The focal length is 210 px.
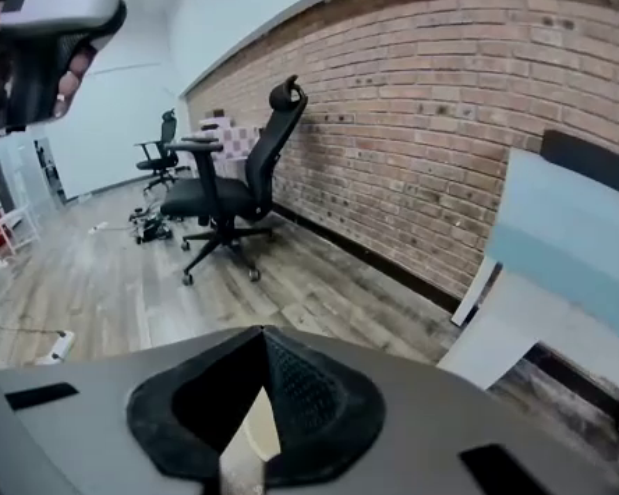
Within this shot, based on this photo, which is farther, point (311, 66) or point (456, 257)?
point (311, 66)

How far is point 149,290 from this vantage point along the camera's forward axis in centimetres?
98.1

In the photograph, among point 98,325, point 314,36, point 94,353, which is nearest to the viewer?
point 94,353

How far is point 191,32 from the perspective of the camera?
148.1 centimetres

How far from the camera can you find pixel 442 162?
76.9 centimetres

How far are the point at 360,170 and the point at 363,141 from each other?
0.503 ft

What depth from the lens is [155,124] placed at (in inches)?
108.08

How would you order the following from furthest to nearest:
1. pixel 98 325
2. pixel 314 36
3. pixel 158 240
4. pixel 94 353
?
pixel 158 240 → pixel 314 36 → pixel 98 325 → pixel 94 353

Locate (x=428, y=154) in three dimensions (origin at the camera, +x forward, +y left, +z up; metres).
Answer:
(0.796, -0.508, 0.368)

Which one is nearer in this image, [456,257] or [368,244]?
[456,257]

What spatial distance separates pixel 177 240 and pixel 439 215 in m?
1.68

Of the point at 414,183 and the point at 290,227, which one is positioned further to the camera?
the point at 290,227

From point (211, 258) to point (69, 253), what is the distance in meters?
1.48

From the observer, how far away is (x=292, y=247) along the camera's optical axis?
4.621 feet

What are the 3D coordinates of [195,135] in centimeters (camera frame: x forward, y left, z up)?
(117.3, 75.7, 76.7)

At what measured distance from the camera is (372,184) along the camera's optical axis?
106.1 cm

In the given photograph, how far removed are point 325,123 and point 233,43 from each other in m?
1.09

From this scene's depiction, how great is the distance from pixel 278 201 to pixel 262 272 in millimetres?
821

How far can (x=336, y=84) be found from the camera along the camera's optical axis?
36.56 inches

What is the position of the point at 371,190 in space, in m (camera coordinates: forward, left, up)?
(1.080, -0.329, 0.290)

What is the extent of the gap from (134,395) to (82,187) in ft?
15.23

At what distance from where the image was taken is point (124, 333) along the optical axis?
0.73 meters

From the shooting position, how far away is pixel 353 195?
1.18 metres
